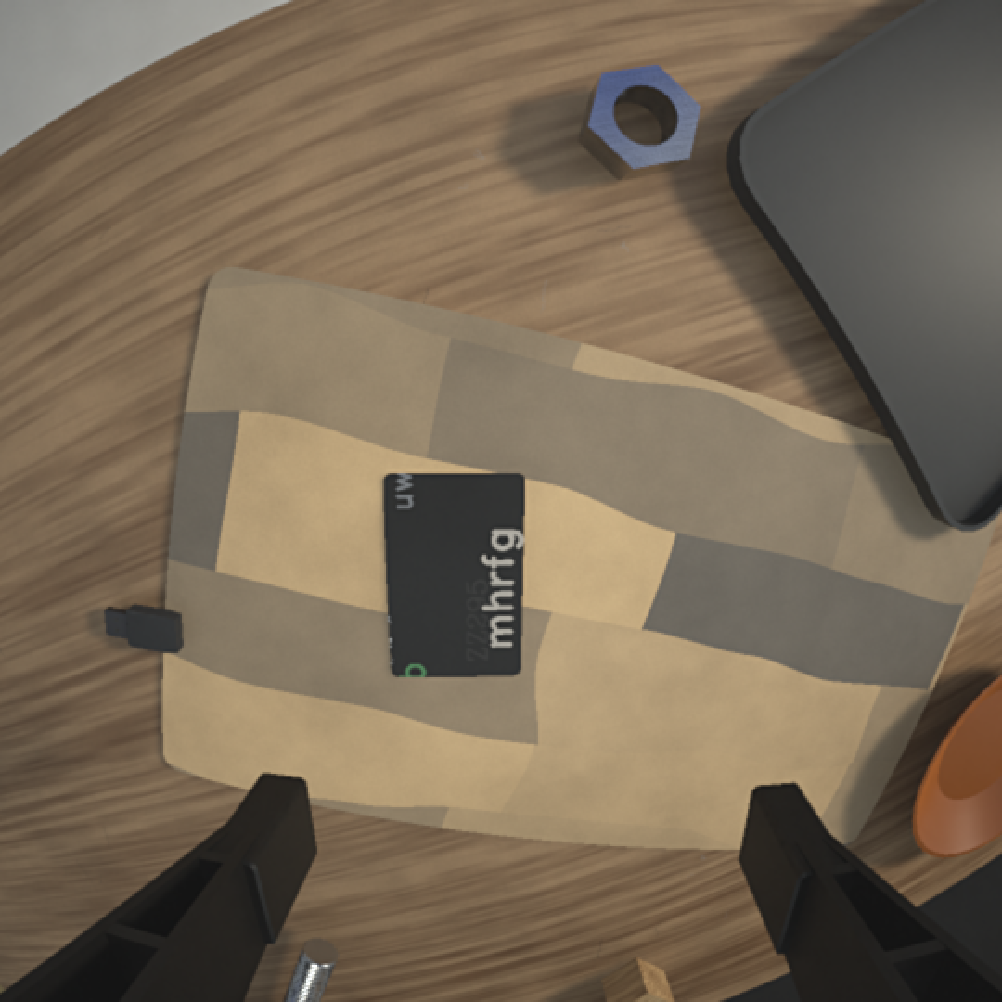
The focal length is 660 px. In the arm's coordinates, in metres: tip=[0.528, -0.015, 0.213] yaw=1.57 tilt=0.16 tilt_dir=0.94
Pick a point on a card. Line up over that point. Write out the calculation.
Card: pixel (455, 572)
Going straight down, the gripper lands at: (485, 571)
Offset right in the picture: about -0.012 m
Offset up in the picture: about 0.000 m
Picture right, in the arm's axes = (cos(yaw), sin(yaw)) = (cos(1.57), sin(1.57)) = (0.001, 1.000)
Picture up, in the arm's axes = (-sin(yaw), cos(yaw)) = (-1.000, 0.001)
Move = offset right * picture right + offset up * picture up = -0.012 * (0.001, 1.000) + 0.000 * (-1.000, 0.001) = (0.000, -0.012) m
Target = tip + move = (0.528, -0.015) + (0.000, -0.012) = (0.528, -0.027) m
Length of the move = sqrt(0.000^2 + (-0.012)^2) = 0.012 m
Lined up before moving (within 0.02 m)? 0.012 < 0.02, so yes
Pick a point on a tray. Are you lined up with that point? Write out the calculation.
Tray: pixel (962, 234)
Going straight down, the gripper lands at: (485, 571)
Offset right in the picture: about 0.217 m
Offset up in the picture: about 0.151 m
Picture right, in the arm's axes = (cos(yaw), sin(yaw)) = (cos(1.57), sin(1.57)) = (0.001, 1.000)
Picture up, in the arm's axes = (-sin(yaw), cos(yaw)) = (-1.000, 0.001)
Move = offset right * picture right + offset up * picture up = 0.217 * (0.001, 1.000) + 0.151 * (-1.000, 0.001) = (-0.151, 0.217) m
Target = tip + move = (0.528, -0.015) + (-0.151, 0.217) = (0.377, 0.202) m
Length of the move = sqrt((-0.151)^2 + 0.217^2) = 0.264 m
Lined up (within 0.02 m)? 0.264 >= 0.02, so no
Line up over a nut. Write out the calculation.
Nut: pixel (654, 99)
Going straight down, the gripper lands at: (485, 571)
Offset right in the picture: about 0.062 m
Offset up in the picture: about 0.184 m
Picture right, in the arm's axes = (cos(yaw), sin(yaw)) = (cos(1.57), sin(1.57)) = (0.001, 1.000)
Picture up, in the arm's axes = (-sin(yaw), cos(yaw)) = (-1.000, 0.001)
Move = offset right * picture right + offset up * picture up = 0.062 * (0.001, 1.000) + 0.184 * (-1.000, 0.001) = (-0.184, 0.062) m
Target = tip + move = (0.528, -0.015) + (-0.184, 0.062) = (0.344, 0.047) m
Length of the move = sqrt((-0.184)^2 + 0.062^2) = 0.194 m
Lined up before moving (within 0.02 m)? 0.194 >= 0.02, so no
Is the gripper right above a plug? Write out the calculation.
Plug: pixel (147, 628)
Going straight down, the gripper lands at: (485, 571)
Offset right in the picture: about -0.143 m
Offset up in the picture: about -0.021 m
Picture right, in the arm's axes = (cos(yaw), sin(yaw)) = (cos(1.57), sin(1.57)) = (0.001, 1.000)
Picture up, in the arm's axes = (-sin(yaw), cos(yaw)) = (-1.000, 0.001)
Move = offset right * picture right + offset up * picture up = -0.143 * (0.001, 1.000) + (-0.021) * (-1.000, 0.001) = (0.021, -0.143) m
Target = tip + move = (0.528, -0.015) + (0.021, -0.143) = (0.549, -0.158) m
Length of the move = sqrt(0.021^2 + (-0.143)^2) = 0.145 m
Lined up (within 0.02 m)? 0.145 >= 0.02, so no
